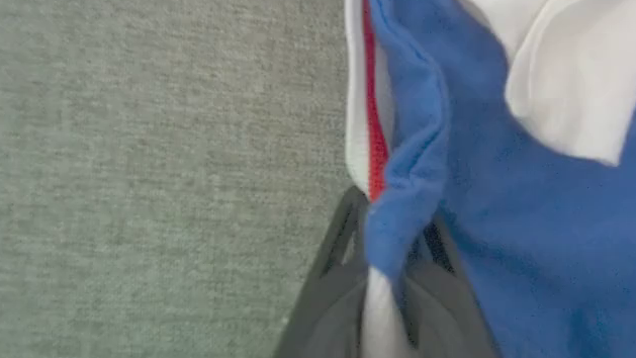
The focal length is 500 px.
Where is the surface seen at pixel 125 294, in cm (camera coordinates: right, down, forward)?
(-3.8, 2.3, 11.2)

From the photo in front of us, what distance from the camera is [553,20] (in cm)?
9.9

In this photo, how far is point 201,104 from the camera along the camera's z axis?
0.114 meters

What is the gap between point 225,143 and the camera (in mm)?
114

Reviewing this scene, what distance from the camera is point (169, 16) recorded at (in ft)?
0.379

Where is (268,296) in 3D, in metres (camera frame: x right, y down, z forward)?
(-0.010, 0.025, 0.113)

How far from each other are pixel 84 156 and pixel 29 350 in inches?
1.54

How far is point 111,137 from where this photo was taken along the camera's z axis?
0.372 feet

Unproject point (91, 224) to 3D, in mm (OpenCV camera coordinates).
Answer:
(-45, 9, 112)

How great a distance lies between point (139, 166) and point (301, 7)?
0.050 meters

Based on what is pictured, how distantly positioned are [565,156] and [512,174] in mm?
13

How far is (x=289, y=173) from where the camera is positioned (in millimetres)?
114

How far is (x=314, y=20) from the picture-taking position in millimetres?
117

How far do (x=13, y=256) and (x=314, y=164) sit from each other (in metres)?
0.062

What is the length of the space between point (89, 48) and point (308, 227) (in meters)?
0.061

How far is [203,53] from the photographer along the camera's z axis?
0.115 meters

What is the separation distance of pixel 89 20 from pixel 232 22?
30mm

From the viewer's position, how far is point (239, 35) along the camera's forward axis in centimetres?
11.6
